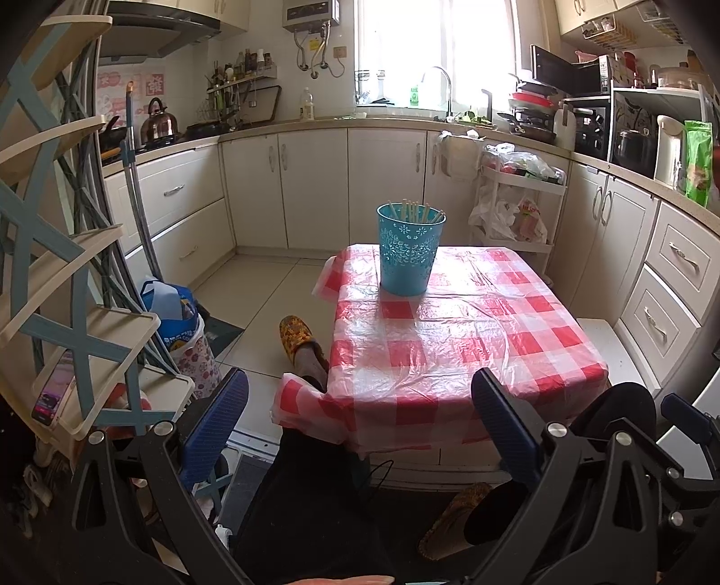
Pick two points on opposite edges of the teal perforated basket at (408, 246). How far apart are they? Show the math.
Actual size ~ 11.0 cm
Opposite edges: (379, 246), (434, 259)
Size in pixels = sqrt((434 - 379)**2 + (259 - 246)**2) = 57 px
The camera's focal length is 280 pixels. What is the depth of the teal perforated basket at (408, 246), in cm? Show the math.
Depth = focal length * actual size / size in pixels = 280 * 11.0 / 57 = 54.0 cm
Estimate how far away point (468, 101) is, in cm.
143.0
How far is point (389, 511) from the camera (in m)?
0.533
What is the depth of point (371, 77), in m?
1.466
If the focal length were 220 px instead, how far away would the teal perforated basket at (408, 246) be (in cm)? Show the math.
Depth = focal length * actual size / size in pixels = 220 * 11.0 / 57 = 42.5 cm
